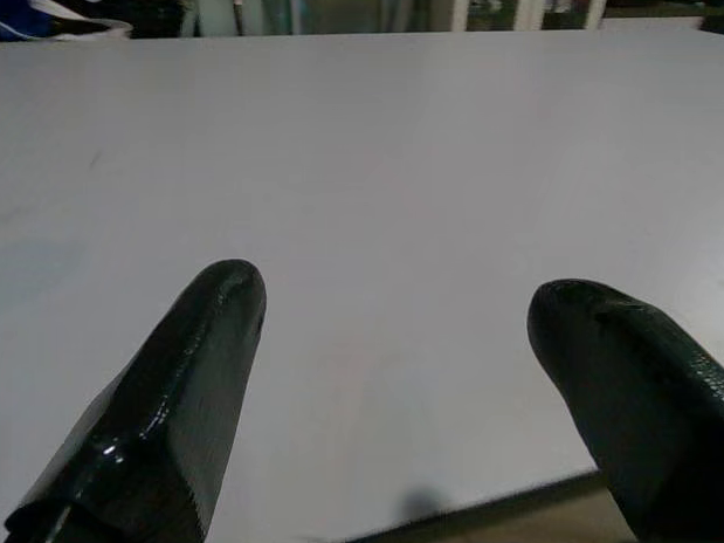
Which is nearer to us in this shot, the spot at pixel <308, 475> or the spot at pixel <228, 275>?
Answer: The spot at pixel <228, 275>.
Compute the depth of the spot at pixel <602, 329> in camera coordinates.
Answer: 0.078 m.
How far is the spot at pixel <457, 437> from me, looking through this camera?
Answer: 0.143 m.
